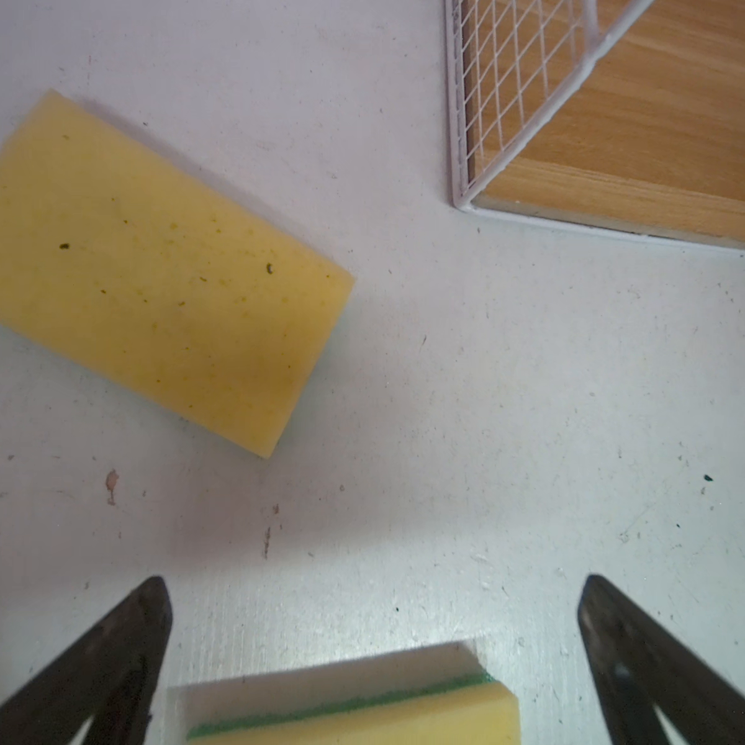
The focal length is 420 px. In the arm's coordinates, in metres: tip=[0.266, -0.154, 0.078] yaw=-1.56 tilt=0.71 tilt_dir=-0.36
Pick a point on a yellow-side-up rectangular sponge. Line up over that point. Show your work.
Yellow-side-up rectangular sponge: at (85, 244)
Where the gripper would land: (319, 542)
Offset right in the picture ~ -0.080 m
Offset up in the picture ~ 0.092 m
Picture right, in the arm's axes = (cos(yaw), sin(yaw)) = (cos(-1.56), sin(-1.56)) = (0.011, -1.000)
Picture up, in the arm's axes = (-sin(yaw), cos(yaw)) = (1.000, 0.011)
Move = offset right * picture right + offset up * picture up = -0.080 * (0.011, -1.000) + 0.092 * (1.000, 0.011) = (0.091, 0.081) m
New position = tip + move = (0.266, -0.154) + (0.091, 0.081) = (0.357, -0.073) m
Distance to move = sqrt(0.091**2 + 0.081**2) = 0.122 m
Lined up to begin with (within 0.02 m)? 0.122 >= 0.02, so no
